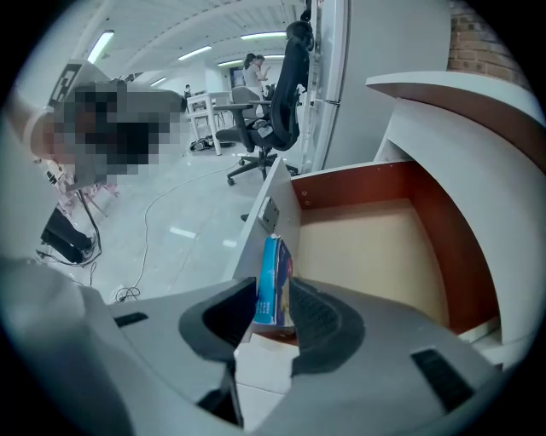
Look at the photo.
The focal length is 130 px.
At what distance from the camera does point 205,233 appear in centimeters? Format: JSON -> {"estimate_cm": 78.2}
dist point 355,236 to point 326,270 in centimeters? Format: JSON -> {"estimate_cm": 9.0}
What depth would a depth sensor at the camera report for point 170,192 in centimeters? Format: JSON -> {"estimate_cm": 107.8}
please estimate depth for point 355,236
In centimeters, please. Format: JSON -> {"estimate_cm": 22.8}
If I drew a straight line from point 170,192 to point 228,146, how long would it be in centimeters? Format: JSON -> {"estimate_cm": 110.0}
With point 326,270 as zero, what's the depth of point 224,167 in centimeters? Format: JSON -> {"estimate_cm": 111.2}
